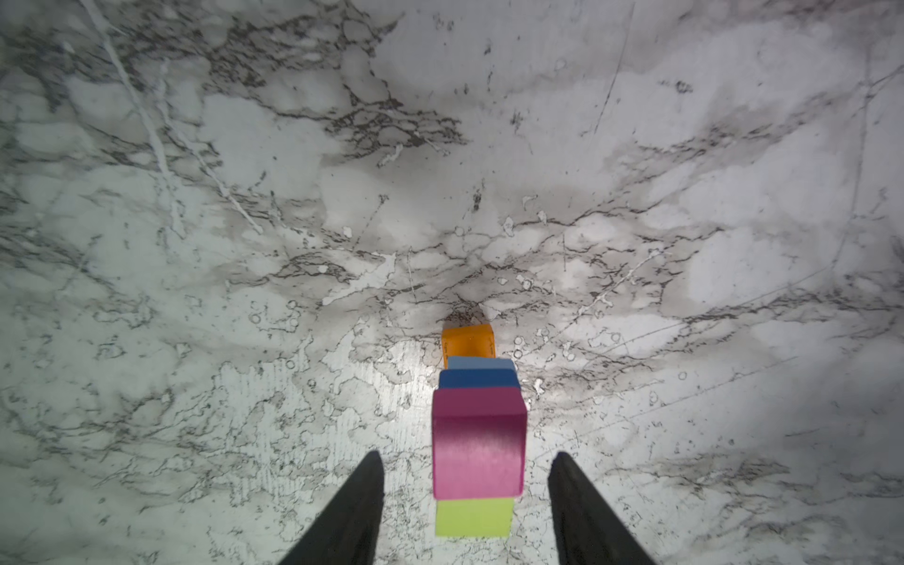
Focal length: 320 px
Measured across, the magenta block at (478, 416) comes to 2.9 cm.
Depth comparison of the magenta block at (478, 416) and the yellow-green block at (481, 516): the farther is the yellow-green block.
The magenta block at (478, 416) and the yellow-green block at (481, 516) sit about 5.5 cm from each other.
